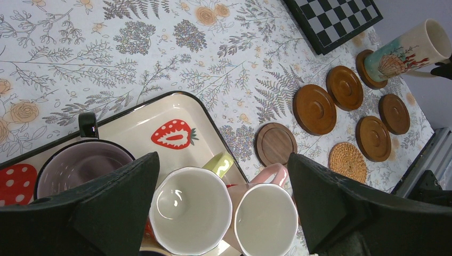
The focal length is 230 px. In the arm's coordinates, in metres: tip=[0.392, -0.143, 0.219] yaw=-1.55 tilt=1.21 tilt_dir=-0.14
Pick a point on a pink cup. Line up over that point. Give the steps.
Pink cup: pixel (261, 233)
Going straight down, the gripper lands at: (187, 174)
Offset right in the picture ≈ 0.099 m
Offset up in the picture ≈ -0.062 m
Picture right, in the arm's axes = (cos(yaw), sin(yaw)) = (cos(-1.55), sin(-1.55)) = (0.021, -1.000)
Picture up, in the arm's axes = (-sin(yaw), cos(yaw)) = (1.000, 0.021)
Move = offset right × picture right + offset up × picture up = 0.099 × (0.021, -1.000) + (-0.062) × (1.000, 0.021) = (-0.060, -0.100) m
New position = tip + move = (0.392, -0.143) + (-0.060, -0.100) = (0.332, -0.243) m
Distance to move = √((-0.060)² + (-0.100)²) = 0.117 m
Lined up already (within 0.02 m)? 0.117 ≥ 0.02, so no
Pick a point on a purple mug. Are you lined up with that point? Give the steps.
Purple mug: pixel (72, 173)
Going straight down, the gripper lands at: (187, 174)
Offset right in the picture ≈ -0.117 m
Offset up in the picture ≈ 0.005 m
Picture right, in the arm's axes = (cos(yaw), sin(yaw)) = (cos(-1.55), sin(-1.55)) = (0.021, -1.000)
Picture up, in the arm's axes = (-sin(yaw), cos(yaw)) = (1.000, 0.021)
Move = offset right × picture right + offset up × picture up = -0.117 × (0.021, -1.000) + 0.005 × (1.000, 0.021) = (0.003, 0.117) m
New position = tip + move = (0.392, -0.143) + (0.003, 0.117) = (0.395, -0.026) m
Distance to move = √(0.003² + 0.117²) = 0.117 m
Lined up (within 0.02 m)? 0.117 ≥ 0.02, so no
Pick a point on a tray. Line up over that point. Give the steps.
Tray: pixel (129, 128)
Going straight down, the gripper lands at: (187, 174)
Offset right in the picture ≈ -0.061 m
Offset up in the picture ≈ 0.071 m
Picture right, in the arm's axes = (cos(yaw), sin(yaw)) = (cos(-1.55), sin(-1.55)) = (0.021, -1.000)
Picture up, in the arm's axes = (-sin(yaw), cos(yaw)) = (1.000, 0.021)
Move = offset right × picture right + offset up × picture up = -0.061 × (0.021, -1.000) + 0.071 × (1.000, 0.021) = (0.070, 0.062) m
New position = tip + move = (0.392, -0.143) + (0.070, 0.062) = (0.462, -0.081) m
Distance to move = √(0.070² + 0.062²) = 0.094 m
Lined up already (within 0.02 m)? 0.094 ≥ 0.02, so no
